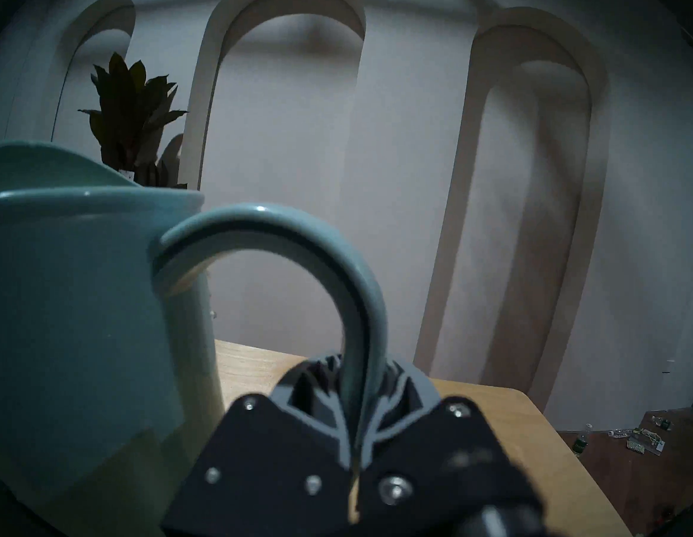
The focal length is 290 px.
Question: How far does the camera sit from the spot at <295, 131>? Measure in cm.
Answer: 147.0

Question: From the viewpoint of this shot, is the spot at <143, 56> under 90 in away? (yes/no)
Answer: yes

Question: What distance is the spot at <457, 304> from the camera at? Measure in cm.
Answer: 154.5

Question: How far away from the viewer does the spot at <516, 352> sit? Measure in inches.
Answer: 61.4

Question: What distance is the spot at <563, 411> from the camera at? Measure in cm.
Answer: 138.6

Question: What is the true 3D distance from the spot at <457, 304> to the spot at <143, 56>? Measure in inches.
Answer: 85.3

